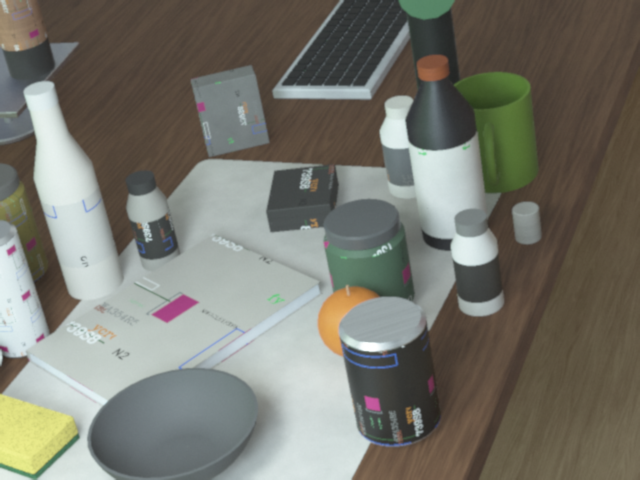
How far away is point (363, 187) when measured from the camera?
1.639 metres

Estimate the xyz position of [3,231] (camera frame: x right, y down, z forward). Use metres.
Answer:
(-0.302, -0.008, 1.410)

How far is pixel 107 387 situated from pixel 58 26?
95.6cm

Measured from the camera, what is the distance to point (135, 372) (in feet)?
4.547

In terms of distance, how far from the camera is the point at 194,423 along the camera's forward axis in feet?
4.329

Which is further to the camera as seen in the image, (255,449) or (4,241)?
(4,241)

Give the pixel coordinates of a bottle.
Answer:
(150, 221)

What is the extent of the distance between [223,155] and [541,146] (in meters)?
0.378

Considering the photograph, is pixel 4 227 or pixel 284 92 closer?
pixel 4 227

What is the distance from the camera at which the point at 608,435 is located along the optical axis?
7.004 feet

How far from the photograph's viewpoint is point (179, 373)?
1.327 meters

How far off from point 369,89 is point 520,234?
0.400 m

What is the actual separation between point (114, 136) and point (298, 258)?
0.420 metres

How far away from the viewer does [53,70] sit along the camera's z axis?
6.159 feet

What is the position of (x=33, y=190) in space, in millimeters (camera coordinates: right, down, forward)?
(-342, -59, 1763)

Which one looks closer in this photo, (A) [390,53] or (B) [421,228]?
(B) [421,228]

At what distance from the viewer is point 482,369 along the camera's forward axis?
52.30 inches

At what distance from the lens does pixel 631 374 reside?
2.243 meters
